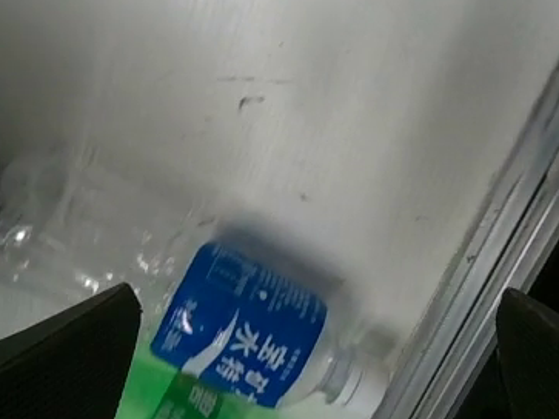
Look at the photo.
Question: Between the point at [164, 407] and the blue-labelled bottle @ [241, 330], what's the distance, in millimetres? A rough figure will do. Number only.
Answer: 77

Question: How far into the scene is the point at [10, 304], counting from the camera, in millimetres? A rough figure will do. Number only.
Answer: 363

